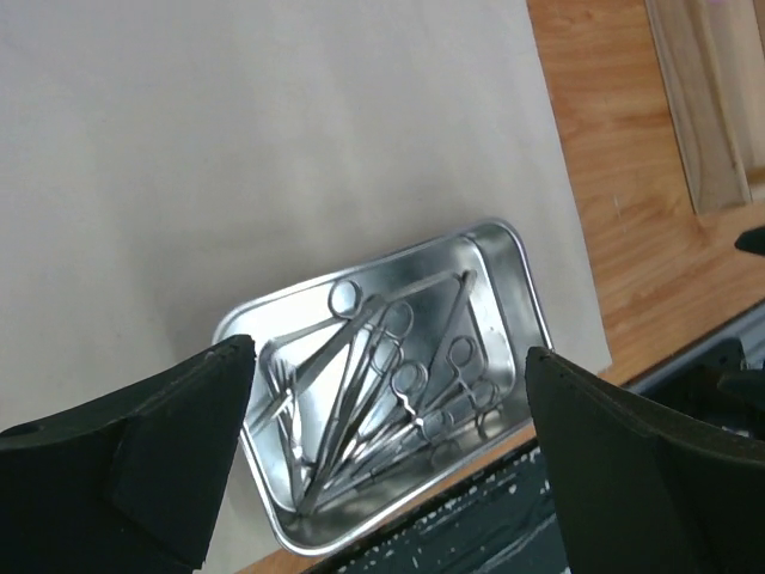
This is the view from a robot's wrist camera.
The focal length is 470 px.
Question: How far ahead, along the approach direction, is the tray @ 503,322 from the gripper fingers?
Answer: It's 157mm.

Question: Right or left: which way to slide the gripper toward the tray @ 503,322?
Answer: Right, judging by the image.

